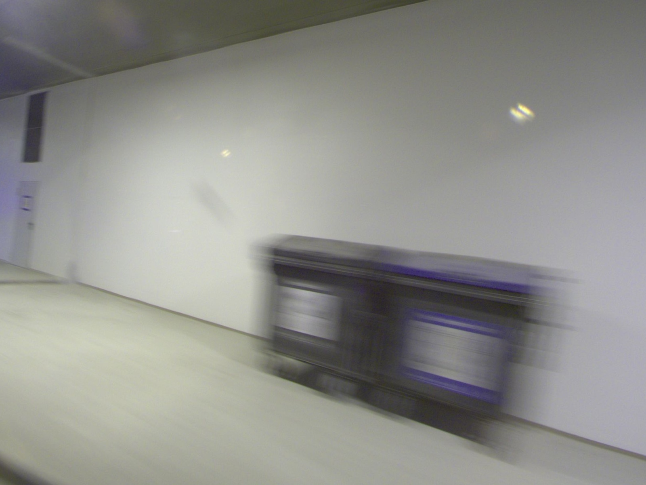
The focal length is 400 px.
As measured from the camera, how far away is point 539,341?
11.2ft

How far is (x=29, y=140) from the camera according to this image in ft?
31.8

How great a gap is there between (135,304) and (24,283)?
9.10 feet

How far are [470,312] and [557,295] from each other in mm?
1267

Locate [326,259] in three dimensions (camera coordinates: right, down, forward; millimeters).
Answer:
(29, 157, 3711)

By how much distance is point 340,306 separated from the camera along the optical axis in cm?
364

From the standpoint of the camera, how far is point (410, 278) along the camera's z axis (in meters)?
3.47

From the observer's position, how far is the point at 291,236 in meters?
4.46

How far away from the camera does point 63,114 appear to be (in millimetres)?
8826

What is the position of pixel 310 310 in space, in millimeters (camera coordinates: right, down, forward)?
(-120, 633, 3817)

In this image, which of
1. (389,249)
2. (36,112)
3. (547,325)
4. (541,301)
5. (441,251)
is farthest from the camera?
(36,112)

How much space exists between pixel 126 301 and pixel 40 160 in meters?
4.84

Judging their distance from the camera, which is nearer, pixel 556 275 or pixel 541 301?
pixel 541 301

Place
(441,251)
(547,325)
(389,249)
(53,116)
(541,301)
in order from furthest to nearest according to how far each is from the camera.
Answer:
(53,116) → (389,249) → (441,251) → (547,325) → (541,301)

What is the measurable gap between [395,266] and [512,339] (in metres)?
1.05

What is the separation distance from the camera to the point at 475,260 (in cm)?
362

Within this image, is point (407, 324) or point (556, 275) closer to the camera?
point (407, 324)

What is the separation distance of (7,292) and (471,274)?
7334mm

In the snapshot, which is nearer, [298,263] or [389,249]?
[298,263]

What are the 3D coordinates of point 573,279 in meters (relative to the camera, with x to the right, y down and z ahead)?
(2.34, 0.34, 3.85)

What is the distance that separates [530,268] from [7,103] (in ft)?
42.9

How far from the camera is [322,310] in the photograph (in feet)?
12.3

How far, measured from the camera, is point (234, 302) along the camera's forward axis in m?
5.88
